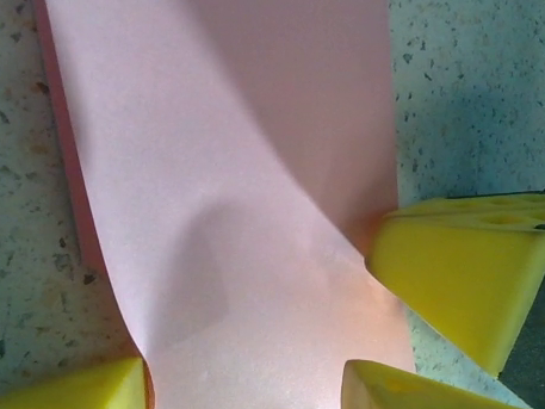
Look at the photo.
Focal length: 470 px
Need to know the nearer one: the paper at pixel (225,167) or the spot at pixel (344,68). the paper at pixel (225,167)
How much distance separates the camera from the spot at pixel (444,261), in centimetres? ~11.3 centimeters
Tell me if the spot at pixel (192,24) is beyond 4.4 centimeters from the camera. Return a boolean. true
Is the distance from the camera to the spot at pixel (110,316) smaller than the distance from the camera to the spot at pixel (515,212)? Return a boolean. true
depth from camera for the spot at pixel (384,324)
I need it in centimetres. ~14.8 centimeters
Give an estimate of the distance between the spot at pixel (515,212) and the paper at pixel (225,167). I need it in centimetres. ~7.5 centimeters
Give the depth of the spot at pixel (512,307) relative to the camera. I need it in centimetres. ~10.4 centimeters
